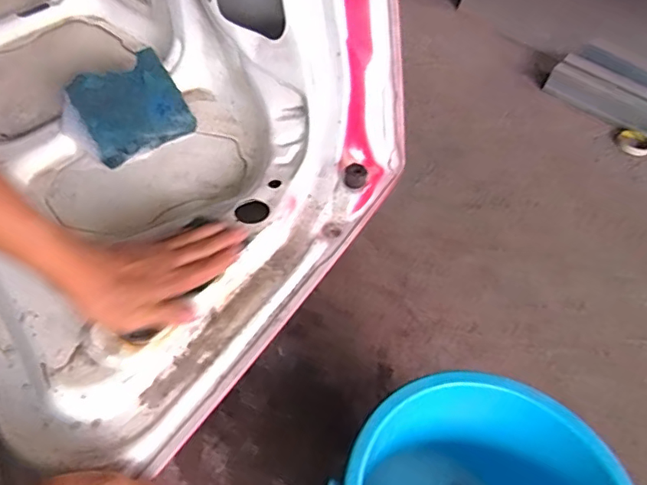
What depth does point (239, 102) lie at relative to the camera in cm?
65.9

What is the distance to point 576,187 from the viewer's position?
1.514 m

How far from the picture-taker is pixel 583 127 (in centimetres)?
170.4

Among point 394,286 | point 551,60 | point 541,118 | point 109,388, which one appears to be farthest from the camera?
point 551,60

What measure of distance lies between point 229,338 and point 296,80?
0.286 m

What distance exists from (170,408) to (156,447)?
0.095 feet

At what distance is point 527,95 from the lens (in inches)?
70.00

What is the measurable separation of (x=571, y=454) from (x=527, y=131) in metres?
1.183

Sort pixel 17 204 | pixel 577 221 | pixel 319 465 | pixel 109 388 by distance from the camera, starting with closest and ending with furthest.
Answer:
pixel 17 204, pixel 109 388, pixel 319 465, pixel 577 221

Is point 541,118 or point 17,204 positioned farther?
point 541,118

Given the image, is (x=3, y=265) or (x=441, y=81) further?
(x=441, y=81)

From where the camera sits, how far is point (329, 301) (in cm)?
117.6

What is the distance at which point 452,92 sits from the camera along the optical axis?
1.785 m

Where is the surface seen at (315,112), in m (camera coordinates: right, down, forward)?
(-0.010, -0.140, 0.574)

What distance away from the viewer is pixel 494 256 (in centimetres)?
132.7

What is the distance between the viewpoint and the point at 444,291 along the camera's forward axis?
1.236m

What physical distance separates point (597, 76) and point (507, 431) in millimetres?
1367

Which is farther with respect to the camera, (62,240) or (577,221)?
(577,221)

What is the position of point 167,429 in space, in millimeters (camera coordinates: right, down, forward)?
(-117, 140, 392)

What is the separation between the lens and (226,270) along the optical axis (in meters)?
0.470

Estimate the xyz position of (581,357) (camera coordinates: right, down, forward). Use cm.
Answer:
(54.6, 24.5, 118.4)

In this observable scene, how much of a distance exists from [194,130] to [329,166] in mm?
186

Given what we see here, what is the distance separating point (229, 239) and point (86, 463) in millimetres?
210
